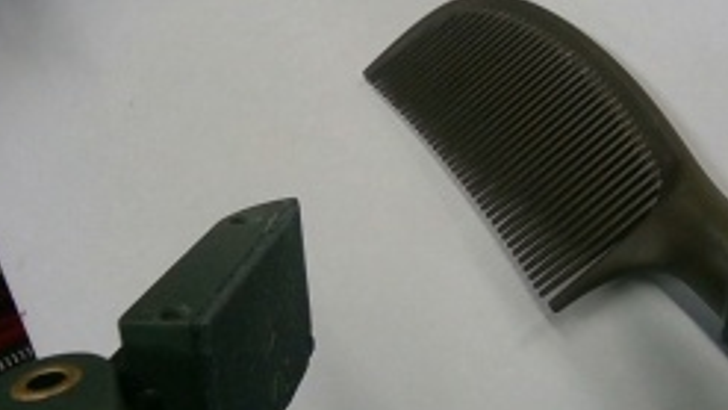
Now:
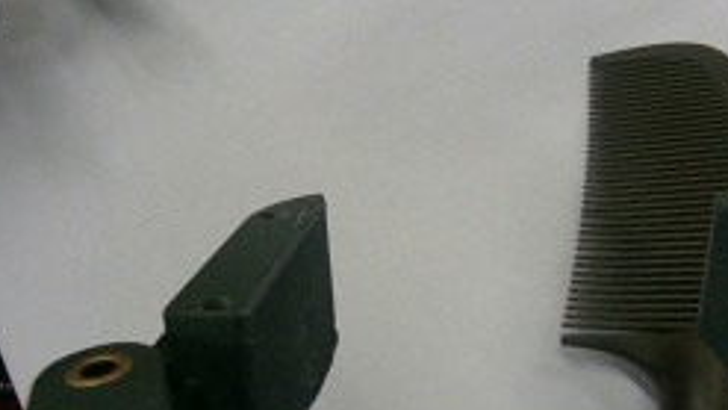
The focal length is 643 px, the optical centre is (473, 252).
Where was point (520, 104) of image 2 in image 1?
out of view
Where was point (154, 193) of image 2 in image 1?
[144, 85]
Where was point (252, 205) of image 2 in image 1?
[243, 92]
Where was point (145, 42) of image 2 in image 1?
out of view
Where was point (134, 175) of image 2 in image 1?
[123, 68]
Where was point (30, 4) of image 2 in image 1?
out of view
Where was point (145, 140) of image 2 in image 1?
[136, 32]
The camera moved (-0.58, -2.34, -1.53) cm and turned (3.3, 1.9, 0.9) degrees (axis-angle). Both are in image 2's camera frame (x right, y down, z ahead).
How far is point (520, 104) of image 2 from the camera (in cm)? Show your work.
Match in image 1: out of view, so can't triangulate
Depth by eye ≈ 21.9 cm
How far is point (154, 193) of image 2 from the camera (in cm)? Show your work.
Match in image 1: (144, 85)
Lens distortion: small
Corrected for the turn = (144, 85) rotated by (-3.3, -1.9, -0.9) degrees = (119, 127)
Disparity in y = 127 - 193 = -66 px
Pixels from centre = 127 - 252 = -125 px
Depth = (focal length · move down - pixels from centre · move ahead) / disparity = (643 · (-2.34) - (-125) · (-1.53)) / (-66) = (-1504.62 - 191.25) / (-66) = -1695.87 / (-66) = 25.7 cm
